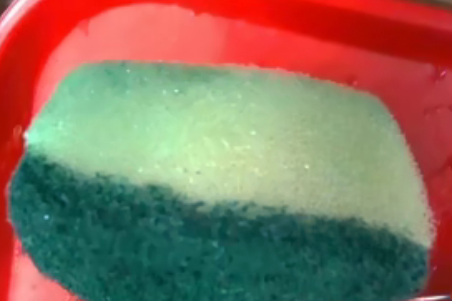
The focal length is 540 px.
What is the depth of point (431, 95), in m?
0.154
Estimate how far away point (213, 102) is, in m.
0.069
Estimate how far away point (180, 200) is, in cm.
6.1
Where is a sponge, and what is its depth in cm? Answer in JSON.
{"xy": [218, 207], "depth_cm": 6.1}
